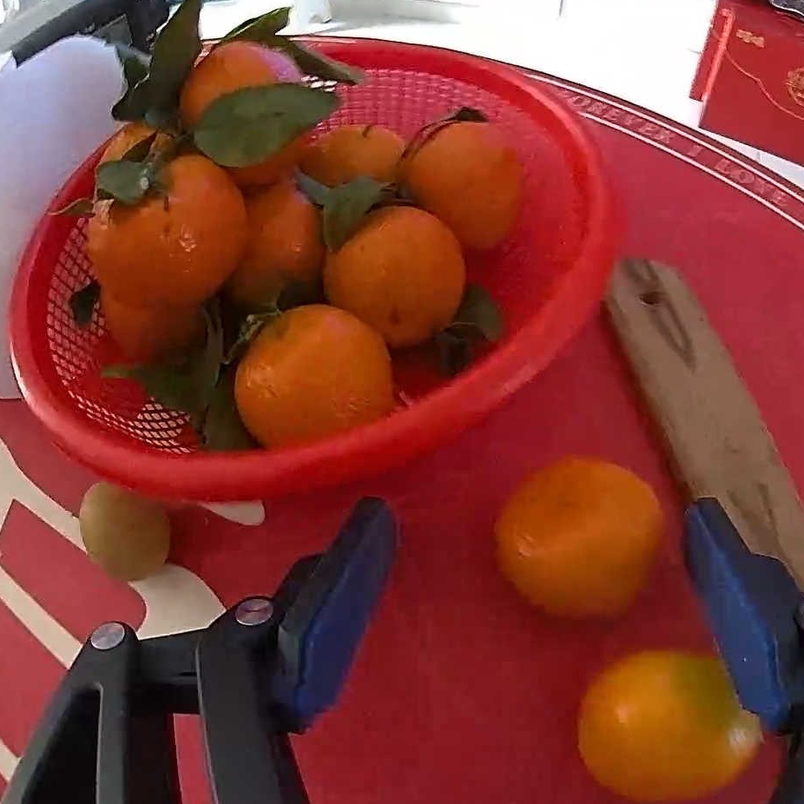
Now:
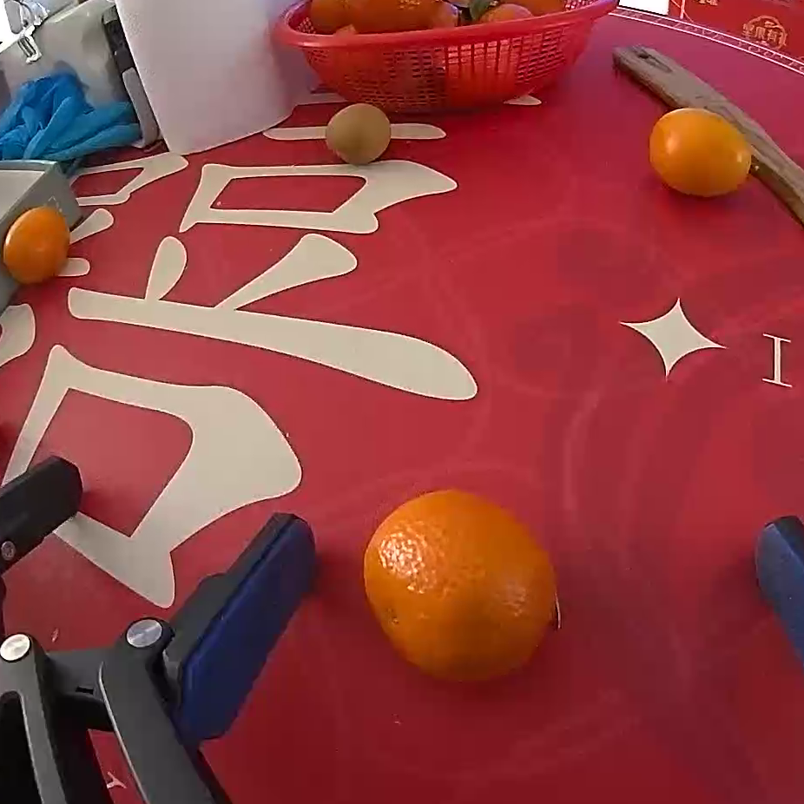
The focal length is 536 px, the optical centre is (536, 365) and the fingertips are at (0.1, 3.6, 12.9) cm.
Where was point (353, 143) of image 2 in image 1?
[107, 559]
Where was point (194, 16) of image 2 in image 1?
out of view
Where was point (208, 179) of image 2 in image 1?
out of view
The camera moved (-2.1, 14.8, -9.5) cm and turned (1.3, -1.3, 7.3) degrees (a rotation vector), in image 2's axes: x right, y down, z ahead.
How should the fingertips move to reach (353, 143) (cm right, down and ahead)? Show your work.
Match in image 1: (107, 559)
Lens distortion: too large to triangulate
Depth ≈ 18.9 cm
Right of the camera ≈ -7.2 cm
Down from the camera ≈ -8.7 cm
Offset = (right, down, depth) - fingertips = (-7.2, -8.7, 18.9) - (0.1, 3.6, 12.9) = (-7.3, -12.3, 6.0) cm
Between the fingers? no
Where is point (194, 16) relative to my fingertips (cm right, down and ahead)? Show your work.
Match in image 1: out of view, so can't triangulate
Depth ≈ 16.6 cm
Right of the camera ≈ -15.4 cm
Down from the camera ≈ -15.8 cm
Offset = (right, down, depth) - fingertips = (-15.4, -15.8, 16.6) - (0.1, 3.6, 12.9) = (-15.5, -19.4, 3.7) cm
Between the fingers? no
